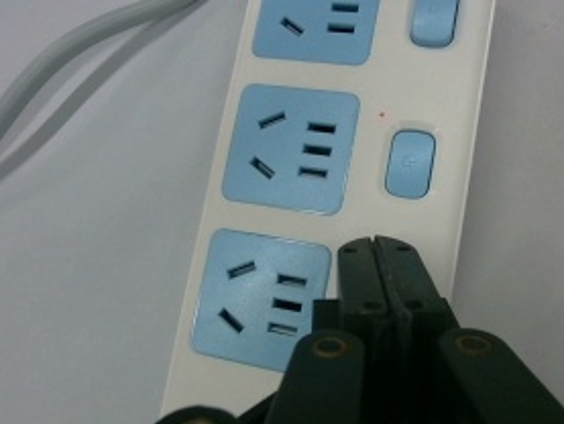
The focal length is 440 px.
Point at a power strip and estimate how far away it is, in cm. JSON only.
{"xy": [343, 162], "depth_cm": 11.7}
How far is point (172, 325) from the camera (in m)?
0.151
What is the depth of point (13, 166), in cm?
17.1
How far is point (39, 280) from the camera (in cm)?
16.2
